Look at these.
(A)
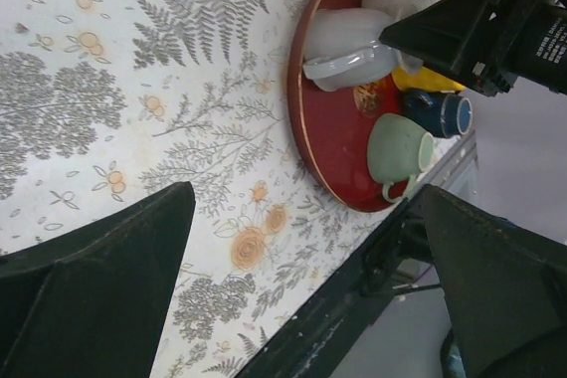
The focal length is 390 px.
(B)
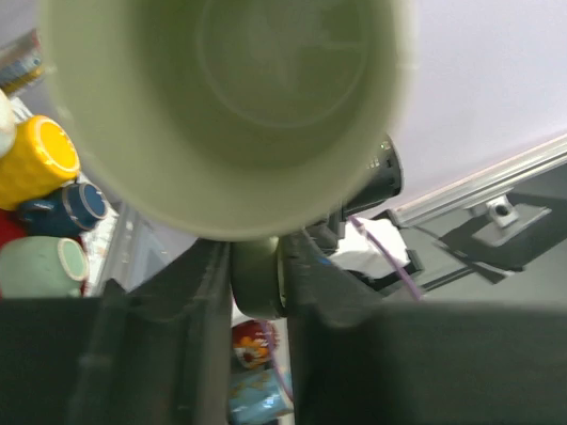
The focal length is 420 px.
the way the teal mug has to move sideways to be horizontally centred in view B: right.
